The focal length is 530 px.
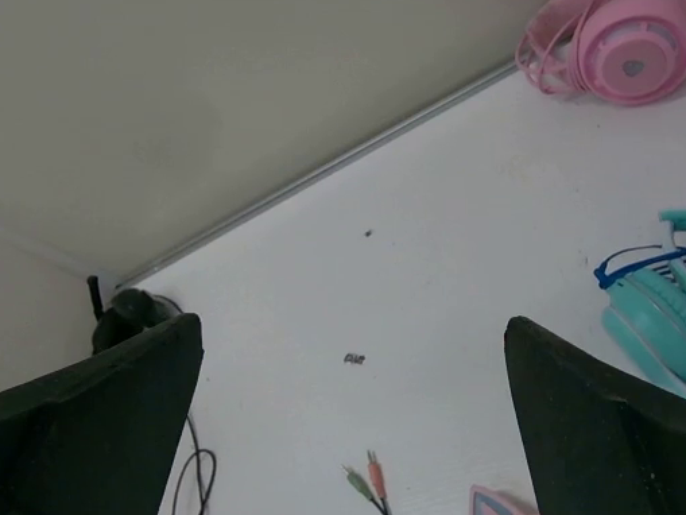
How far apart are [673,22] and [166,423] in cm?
50.9

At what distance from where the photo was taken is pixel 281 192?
0.864 metres

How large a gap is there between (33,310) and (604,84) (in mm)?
971

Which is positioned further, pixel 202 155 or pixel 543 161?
pixel 202 155

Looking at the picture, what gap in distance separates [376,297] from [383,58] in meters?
0.316

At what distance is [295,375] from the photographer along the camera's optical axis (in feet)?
2.069

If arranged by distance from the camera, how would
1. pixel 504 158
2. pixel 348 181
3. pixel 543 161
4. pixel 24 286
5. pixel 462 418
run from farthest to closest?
pixel 24 286
pixel 348 181
pixel 504 158
pixel 543 161
pixel 462 418

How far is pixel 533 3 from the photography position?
624mm

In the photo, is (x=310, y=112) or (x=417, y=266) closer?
(x=417, y=266)

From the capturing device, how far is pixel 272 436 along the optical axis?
60.6cm

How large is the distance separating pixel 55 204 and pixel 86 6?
0.404 meters

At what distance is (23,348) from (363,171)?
667 mm

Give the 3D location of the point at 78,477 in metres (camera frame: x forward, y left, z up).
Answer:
(0.090, 0.044, -0.037)

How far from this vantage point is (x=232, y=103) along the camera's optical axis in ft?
2.467

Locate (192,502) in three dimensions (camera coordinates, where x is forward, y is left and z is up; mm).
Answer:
(636, 179, -291)

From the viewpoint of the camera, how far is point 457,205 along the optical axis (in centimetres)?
60.1

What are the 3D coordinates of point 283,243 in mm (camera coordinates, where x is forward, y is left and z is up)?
(777, 85, 21)

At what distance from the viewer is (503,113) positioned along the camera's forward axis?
0.626 m

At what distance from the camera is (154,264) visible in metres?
1.029

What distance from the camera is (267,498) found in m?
0.567

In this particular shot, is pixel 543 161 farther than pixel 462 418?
Yes

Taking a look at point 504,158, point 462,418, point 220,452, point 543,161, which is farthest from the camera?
point 220,452

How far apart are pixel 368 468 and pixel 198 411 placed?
0.960 ft
